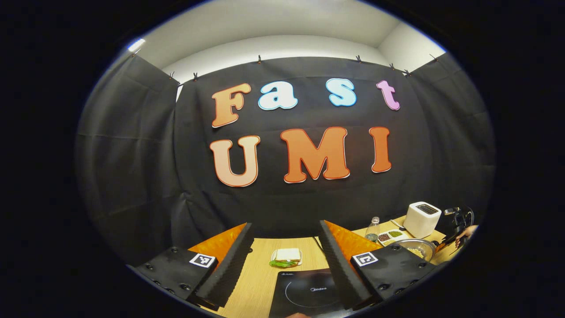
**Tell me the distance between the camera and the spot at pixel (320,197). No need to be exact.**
Somewhere near 642mm.

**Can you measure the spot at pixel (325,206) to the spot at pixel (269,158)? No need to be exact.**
Approximately 380mm.

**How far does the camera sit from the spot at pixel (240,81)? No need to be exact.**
The camera is 655mm from the spot at pixel (240,81).

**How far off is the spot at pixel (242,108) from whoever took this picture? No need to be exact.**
That's 649mm.

